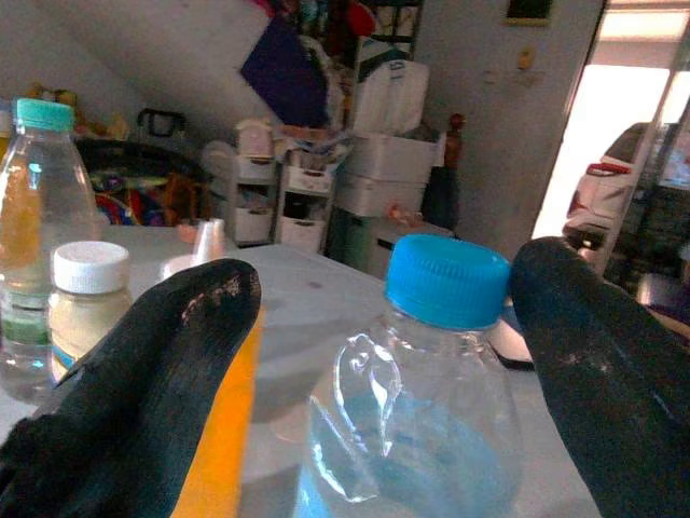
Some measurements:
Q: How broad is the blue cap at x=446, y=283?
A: 2.8 cm
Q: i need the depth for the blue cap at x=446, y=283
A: 9.7 cm
